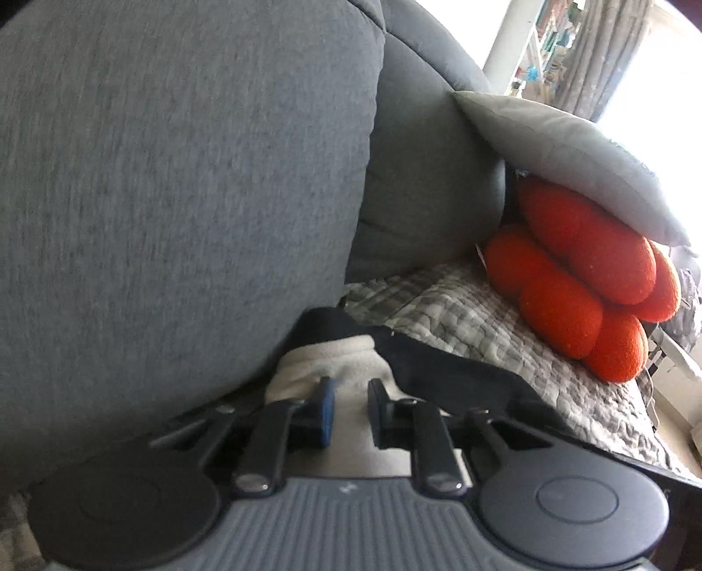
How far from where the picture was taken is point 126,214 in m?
0.099

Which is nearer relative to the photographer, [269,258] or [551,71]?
[269,258]

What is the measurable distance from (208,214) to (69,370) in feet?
0.289

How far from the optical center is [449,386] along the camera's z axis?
20.0 centimetres

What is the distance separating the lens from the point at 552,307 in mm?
374

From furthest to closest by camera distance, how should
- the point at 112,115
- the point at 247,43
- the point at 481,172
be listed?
the point at 481,172 > the point at 247,43 > the point at 112,115

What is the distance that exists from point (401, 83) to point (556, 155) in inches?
8.77

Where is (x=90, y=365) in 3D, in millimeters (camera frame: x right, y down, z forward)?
(-102, 22, 100)

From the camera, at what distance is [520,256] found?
43.5 centimetres

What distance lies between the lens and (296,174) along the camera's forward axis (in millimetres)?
161

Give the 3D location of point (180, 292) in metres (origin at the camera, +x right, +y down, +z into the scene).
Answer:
(-0.071, -0.008, 0.128)

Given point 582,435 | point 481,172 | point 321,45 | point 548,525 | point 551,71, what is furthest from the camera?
point 551,71

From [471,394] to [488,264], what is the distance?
13.24 inches

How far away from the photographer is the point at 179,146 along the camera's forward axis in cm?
10.8

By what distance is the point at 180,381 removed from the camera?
13.9 cm

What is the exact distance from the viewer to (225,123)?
0.120 meters

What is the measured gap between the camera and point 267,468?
66 millimetres

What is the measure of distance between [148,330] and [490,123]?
1.463 ft

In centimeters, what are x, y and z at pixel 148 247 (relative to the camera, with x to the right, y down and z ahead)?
(-7.8, -2.4, 11.0)

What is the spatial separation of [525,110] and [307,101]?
1.162 ft

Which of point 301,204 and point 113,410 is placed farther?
point 301,204

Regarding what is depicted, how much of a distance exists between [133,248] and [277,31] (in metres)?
0.129

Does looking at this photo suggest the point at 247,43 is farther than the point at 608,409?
No
